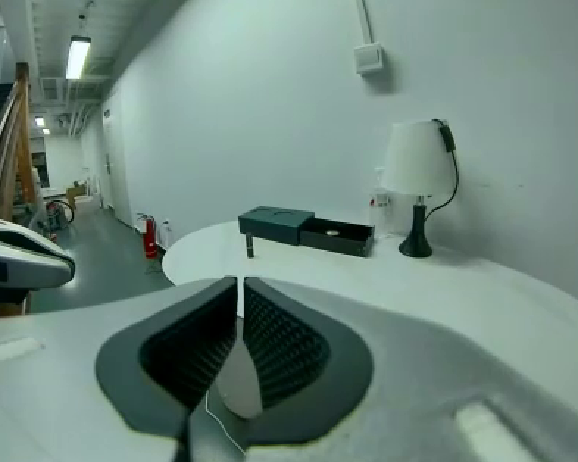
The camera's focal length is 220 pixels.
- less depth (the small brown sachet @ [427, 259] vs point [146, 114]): Not visible
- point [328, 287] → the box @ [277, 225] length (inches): 11.4
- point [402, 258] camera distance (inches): 25.0
